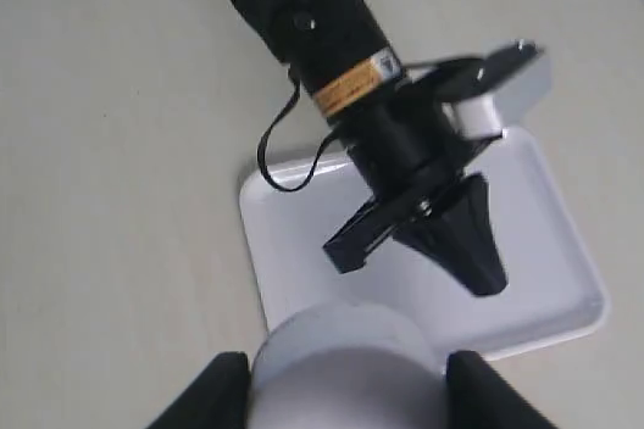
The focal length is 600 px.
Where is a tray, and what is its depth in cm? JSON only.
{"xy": [551, 266], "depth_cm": 48.5}
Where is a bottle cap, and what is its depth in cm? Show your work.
Pixel: (344, 407)
Endpoints: (249, 405), (445, 405)
Size in the image = 445 − 249 = 196 px
True size ≈ 3.5 cm
Depth = focal length × true size ÷ size in the image = 600 × 3.5 ÷ 196 = 10.7 cm
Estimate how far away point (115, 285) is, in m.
0.463
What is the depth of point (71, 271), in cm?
46.6
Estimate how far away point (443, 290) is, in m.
0.471
